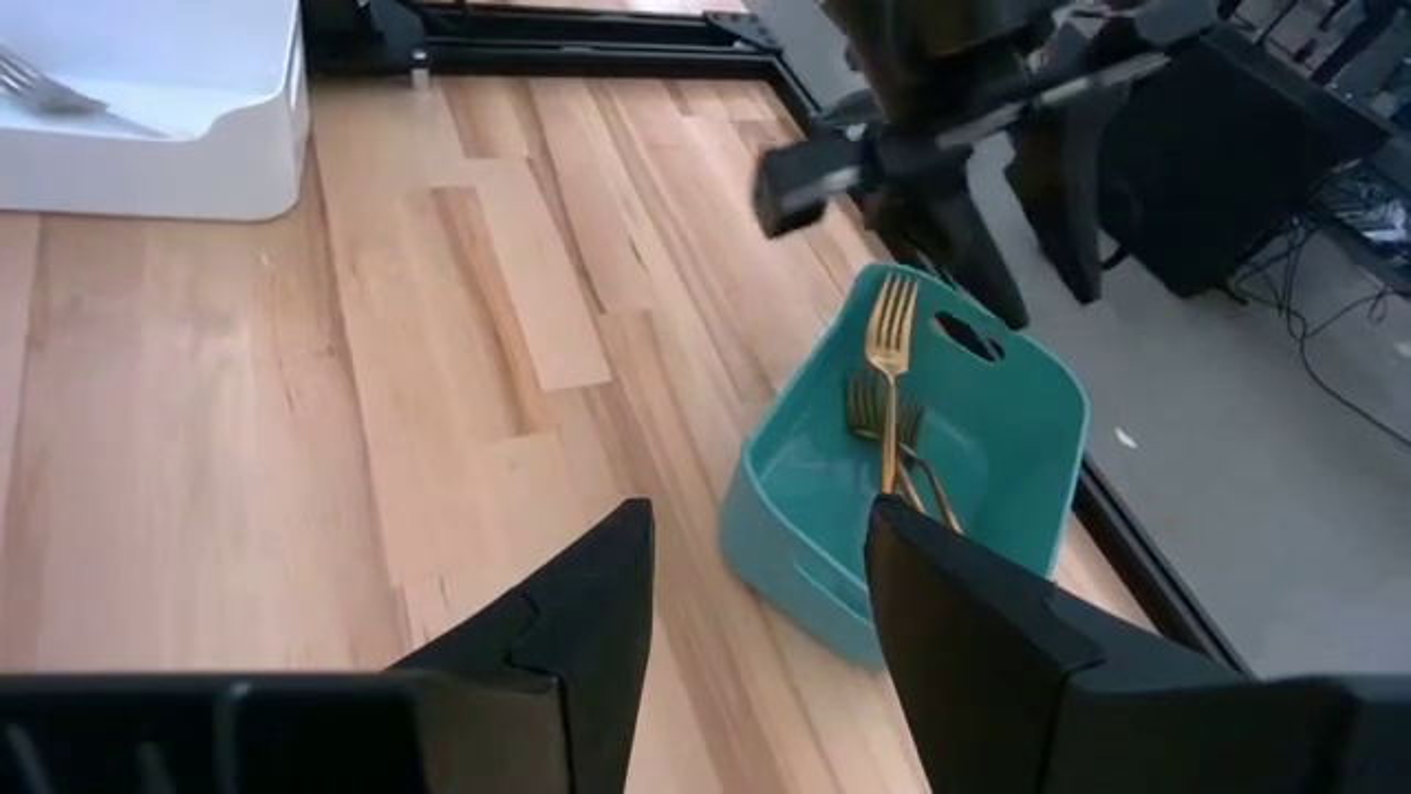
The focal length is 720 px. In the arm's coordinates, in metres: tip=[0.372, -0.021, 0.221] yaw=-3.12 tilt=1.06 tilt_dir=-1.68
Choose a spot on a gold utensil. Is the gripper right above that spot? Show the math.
Gold utensil: at (894, 312)
Spot straight below the gripper: below the picture
Error right in the picture ≈ 0.142 m
Error up in the picture ≈ 0.251 m
Picture right, in the arm's axes = (cos(yaw), sin(yaw)) = (cos(-3.12), sin(-3.12)) = (-1.000, -0.022)
Picture up, in the arm's axes = (-sin(yaw), cos(yaw)) = (0.022, -1.000)
Move = error right × picture right + error up × picture up = 0.142 × (-1.000, -0.022) + 0.251 × (0.022, -1.000) = (-0.136, -0.254) m
New position = tip + move = (0.372, -0.021) + (-0.136, -0.254) = (0.236, -0.275) m
Length of the move = √((-0.136)² + (-0.254)²) = 0.288 m
Lined up (within 0.02 m)? 0.288 ≥ 0.02, so no
